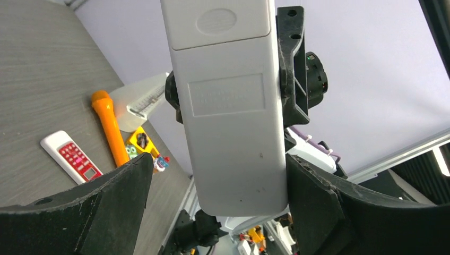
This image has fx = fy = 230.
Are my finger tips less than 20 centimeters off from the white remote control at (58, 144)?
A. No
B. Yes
A
